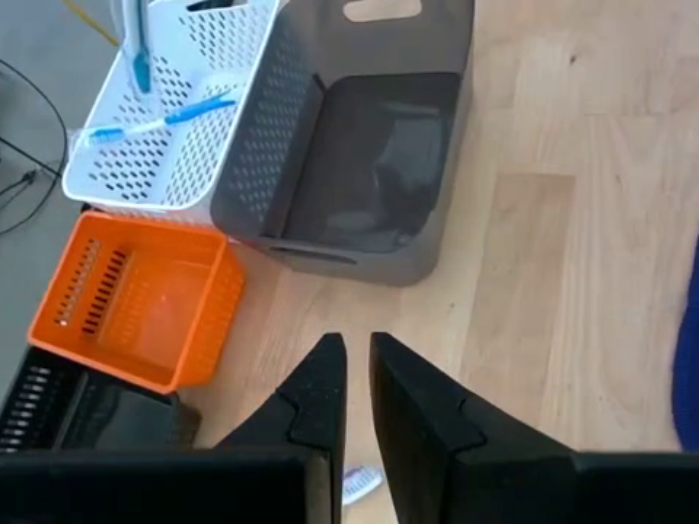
Please report the distance between the lens and the spot at pixel (431, 187). Answer in cm. Leave out the unit.
Answer:
34.1
How far away from the viewer does the spot at pixel (220, 331) sit? Answer in cm. Leave out the unit.
Answer:
33.4
In three-dimensional space, how far apart are the spot at pixel (220, 331) and the spot at pixel (589, 26)? Answer in cm. Leave out the unit.
Answer:
34.0
Estimate depth: the spot at pixel (86, 182). Answer in cm. Leave out the unit.
Answer:
35.7
What's the distance between the spot at pixel (599, 168) and the spot at pixel (268, 379)? Answer in cm. Leave out the unit.
Answer:
25.7
Let me know the depth of the spot at pixel (599, 168). Answer in cm. Leave out the unit.
Answer:
31.0
What's the distance to the spot at pixel (619, 201) from the camera position? Answer in cm. Leave out the unit.
Answer:
29.9
From where this photo was taken, how far away is the spot at pixel (268, 379)? Answer in cm. Leave out the unit.
Answer:
32.8
